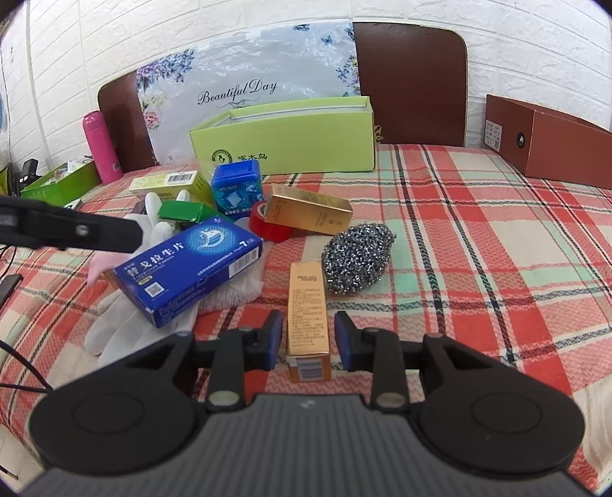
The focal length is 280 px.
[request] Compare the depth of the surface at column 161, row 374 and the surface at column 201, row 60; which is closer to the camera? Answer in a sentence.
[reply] That's the surface at column 161, row 374.
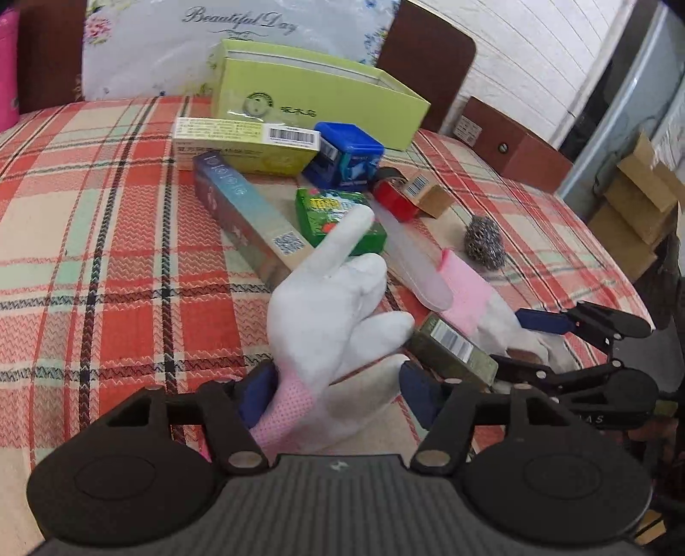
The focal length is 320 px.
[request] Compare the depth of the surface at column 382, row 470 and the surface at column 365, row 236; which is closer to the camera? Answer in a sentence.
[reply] That's the surface at column 382, row 470.
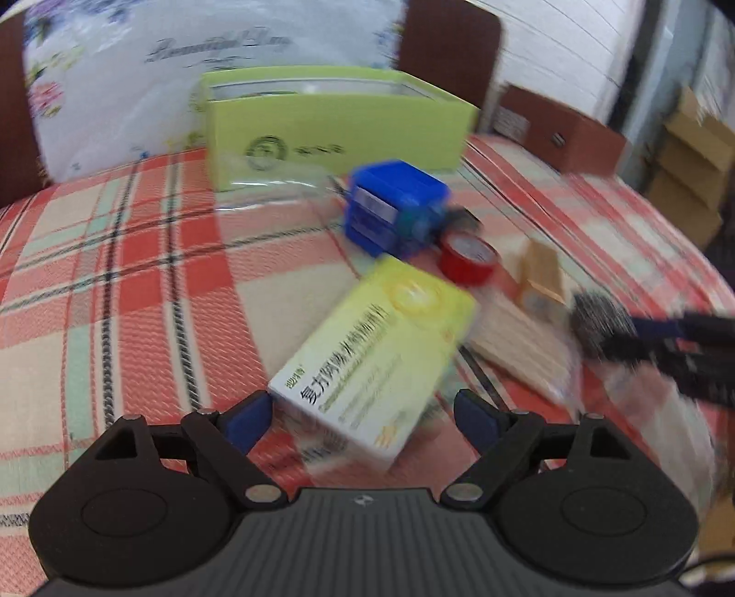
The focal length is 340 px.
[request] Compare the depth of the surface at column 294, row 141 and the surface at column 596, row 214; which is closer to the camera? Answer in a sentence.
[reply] That's the surface at column 294, row 141.
